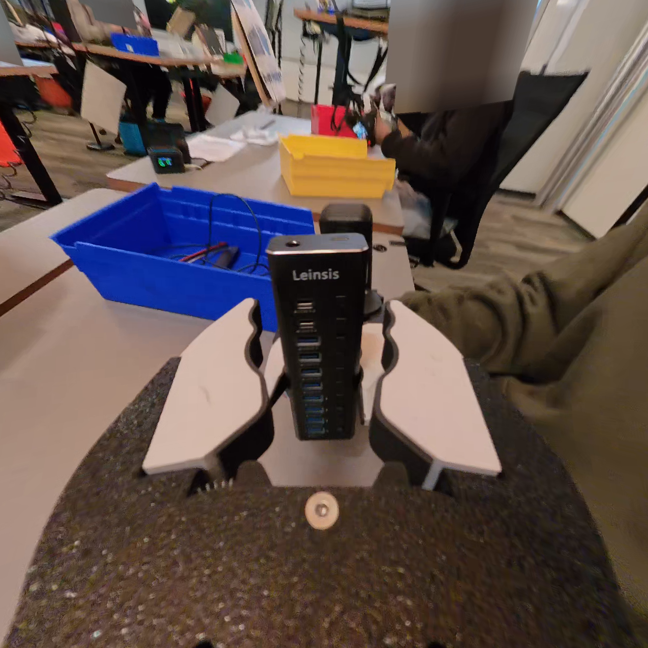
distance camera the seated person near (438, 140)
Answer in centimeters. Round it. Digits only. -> 85
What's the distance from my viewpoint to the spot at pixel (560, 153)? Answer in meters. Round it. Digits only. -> 3.11
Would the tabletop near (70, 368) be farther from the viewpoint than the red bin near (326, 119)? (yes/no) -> no
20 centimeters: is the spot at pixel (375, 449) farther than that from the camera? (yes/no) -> no
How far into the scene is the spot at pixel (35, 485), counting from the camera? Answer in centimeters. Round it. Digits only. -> 24
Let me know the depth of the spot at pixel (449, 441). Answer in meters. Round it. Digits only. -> 0.06
